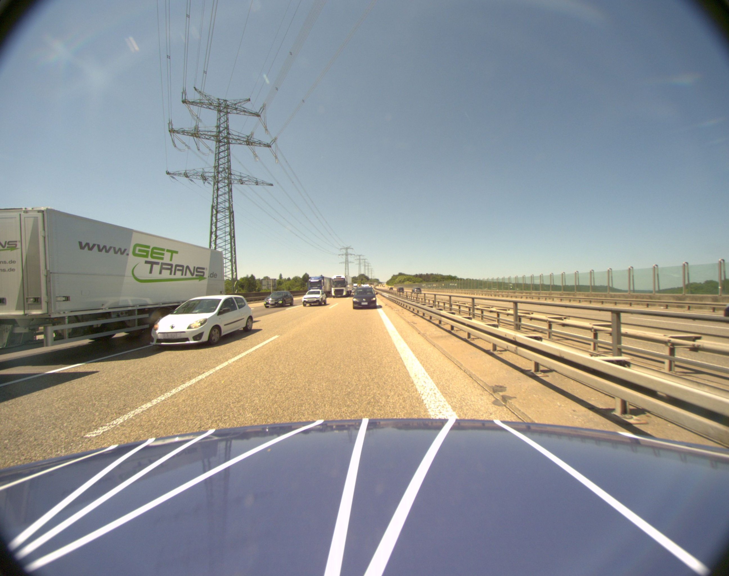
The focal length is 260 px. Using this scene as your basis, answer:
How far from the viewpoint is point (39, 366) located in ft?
21.1

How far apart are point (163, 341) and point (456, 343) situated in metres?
7.93

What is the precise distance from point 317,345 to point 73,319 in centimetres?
601

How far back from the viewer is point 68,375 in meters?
5.59

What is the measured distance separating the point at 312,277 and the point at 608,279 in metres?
40.4

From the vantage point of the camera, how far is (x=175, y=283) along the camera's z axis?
387 inches

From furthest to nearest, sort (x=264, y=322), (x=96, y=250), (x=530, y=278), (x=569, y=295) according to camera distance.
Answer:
(x=530, y=278) → (x=569, y=295) → (x=264, y=322) → (x=96, y=250)

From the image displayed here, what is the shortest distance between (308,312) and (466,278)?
176 feet

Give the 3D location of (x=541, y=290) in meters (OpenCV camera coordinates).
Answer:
(24.34, -0.02, 35.48)

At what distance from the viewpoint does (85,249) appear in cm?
651

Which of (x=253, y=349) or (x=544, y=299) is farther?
(x=544, y=299)

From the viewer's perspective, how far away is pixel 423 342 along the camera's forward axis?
7.60 meters

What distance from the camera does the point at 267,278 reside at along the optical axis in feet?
144

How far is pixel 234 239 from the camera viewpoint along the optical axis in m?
76.1

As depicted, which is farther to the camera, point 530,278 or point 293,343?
point 530,278

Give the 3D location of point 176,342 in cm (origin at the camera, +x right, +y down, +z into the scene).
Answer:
(-513, 141, 692)

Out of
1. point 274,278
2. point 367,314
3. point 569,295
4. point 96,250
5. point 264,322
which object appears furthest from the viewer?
point 274,278

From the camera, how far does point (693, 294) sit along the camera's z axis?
19.0 metres

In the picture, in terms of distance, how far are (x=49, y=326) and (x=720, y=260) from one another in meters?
33.7

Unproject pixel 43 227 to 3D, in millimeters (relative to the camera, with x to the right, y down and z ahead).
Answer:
(-7283, -1438, 5781)

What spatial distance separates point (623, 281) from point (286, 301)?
31898 mm

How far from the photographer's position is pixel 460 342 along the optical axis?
7.00m

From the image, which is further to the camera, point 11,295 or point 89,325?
point 89,325
